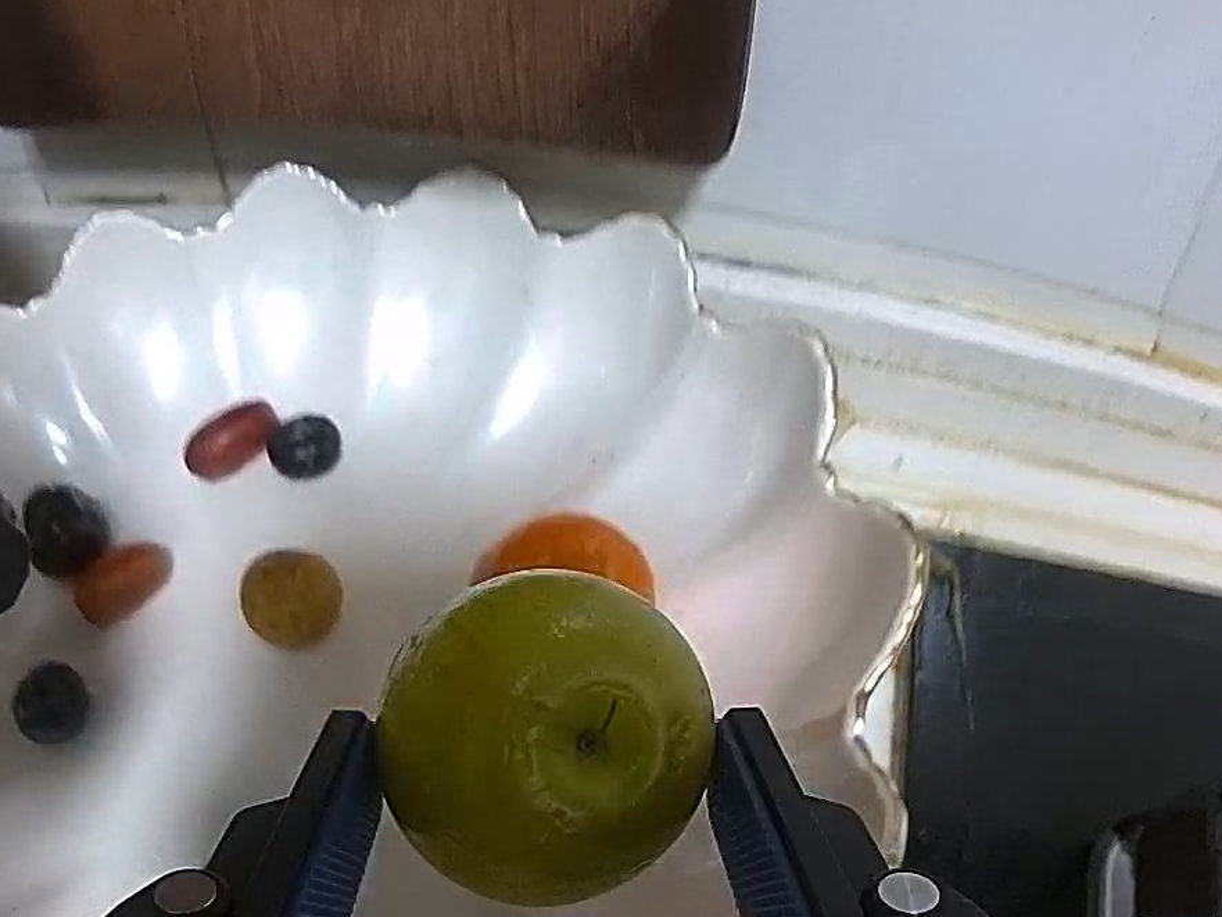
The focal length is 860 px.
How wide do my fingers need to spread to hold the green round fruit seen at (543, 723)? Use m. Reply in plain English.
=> In reality, the green round fruit seen at (543, 723) is 0.045 m wide.
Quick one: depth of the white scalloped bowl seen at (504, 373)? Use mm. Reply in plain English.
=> The white scalloped bowl seen at (504, 373) is at a depth of 263 mm.
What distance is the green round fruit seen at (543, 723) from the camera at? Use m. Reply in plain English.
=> Along the camera's viewing axis, the green round fruit seen at (543, 723) is 0.102 m out.
